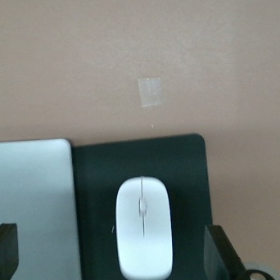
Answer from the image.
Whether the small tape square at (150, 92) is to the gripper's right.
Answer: yes
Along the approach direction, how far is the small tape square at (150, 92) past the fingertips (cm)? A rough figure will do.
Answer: 19
